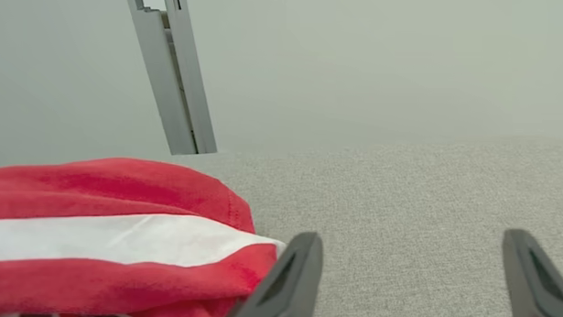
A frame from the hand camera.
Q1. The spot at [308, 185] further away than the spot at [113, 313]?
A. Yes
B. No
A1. A. Yes

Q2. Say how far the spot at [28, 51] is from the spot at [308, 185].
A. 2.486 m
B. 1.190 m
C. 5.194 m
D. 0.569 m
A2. D. 0.569 m

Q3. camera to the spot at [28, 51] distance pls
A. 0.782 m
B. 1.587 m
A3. A. 0.782 m

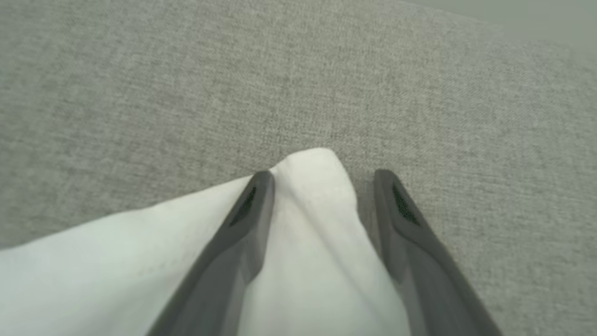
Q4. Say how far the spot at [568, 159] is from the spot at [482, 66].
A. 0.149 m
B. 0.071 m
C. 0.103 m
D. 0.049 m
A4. D. 0.049 m

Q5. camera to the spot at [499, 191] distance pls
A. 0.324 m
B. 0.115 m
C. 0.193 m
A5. B. 0.115 m

